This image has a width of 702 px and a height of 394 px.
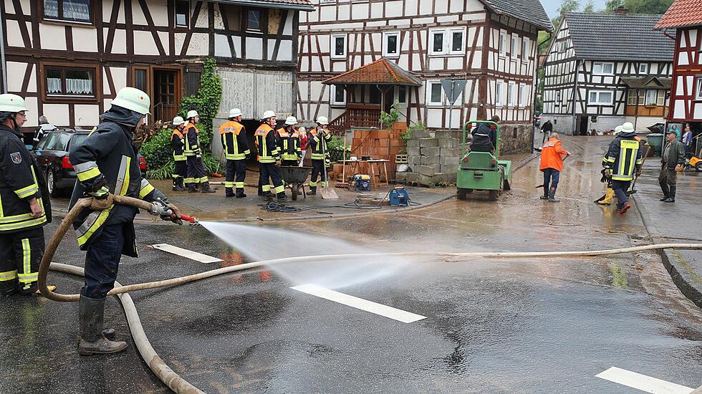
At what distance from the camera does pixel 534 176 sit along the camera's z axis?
22.8m

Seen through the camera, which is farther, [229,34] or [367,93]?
[367,93]

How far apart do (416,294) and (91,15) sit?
672 inches

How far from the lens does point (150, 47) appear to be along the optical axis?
20.9 metres

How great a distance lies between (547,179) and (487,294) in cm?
955

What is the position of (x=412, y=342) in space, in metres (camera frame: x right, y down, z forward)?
(0.56, 1.31, 5.59)

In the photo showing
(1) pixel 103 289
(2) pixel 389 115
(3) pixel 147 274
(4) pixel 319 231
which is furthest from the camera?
(2) pixel 389 115

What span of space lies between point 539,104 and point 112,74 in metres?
58.5

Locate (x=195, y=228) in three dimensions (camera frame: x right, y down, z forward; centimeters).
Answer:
(-275, 55, 1098)

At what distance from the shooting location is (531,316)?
21.1 feet

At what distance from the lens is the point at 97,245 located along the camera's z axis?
16.9ft

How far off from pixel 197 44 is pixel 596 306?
18053mm

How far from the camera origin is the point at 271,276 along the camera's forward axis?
7750mm

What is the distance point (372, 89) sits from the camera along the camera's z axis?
105 feet

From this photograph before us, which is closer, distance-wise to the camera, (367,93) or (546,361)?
(546,361)

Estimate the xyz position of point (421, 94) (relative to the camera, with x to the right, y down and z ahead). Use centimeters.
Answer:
(357, -516, 3130)

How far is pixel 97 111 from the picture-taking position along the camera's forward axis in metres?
20.5

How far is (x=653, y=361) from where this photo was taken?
529 cm

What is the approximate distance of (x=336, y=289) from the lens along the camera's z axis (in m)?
7.25

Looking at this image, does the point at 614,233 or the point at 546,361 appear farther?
the point at 614,233

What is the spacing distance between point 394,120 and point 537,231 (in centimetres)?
873

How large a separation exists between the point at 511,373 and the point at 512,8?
29.5 m

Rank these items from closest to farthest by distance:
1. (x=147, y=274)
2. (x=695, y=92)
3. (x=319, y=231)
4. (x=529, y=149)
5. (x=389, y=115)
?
(x=147, y=274), (x=319, y=231), (x=389, y=115), (x=695, y=92), (x=529, y=149)
